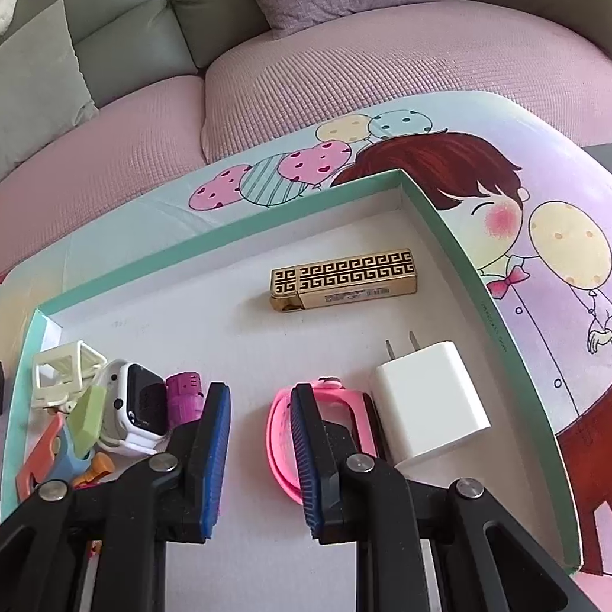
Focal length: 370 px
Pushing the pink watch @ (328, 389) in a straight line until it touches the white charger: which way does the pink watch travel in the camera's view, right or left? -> right
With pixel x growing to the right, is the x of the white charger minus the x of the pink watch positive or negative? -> positive
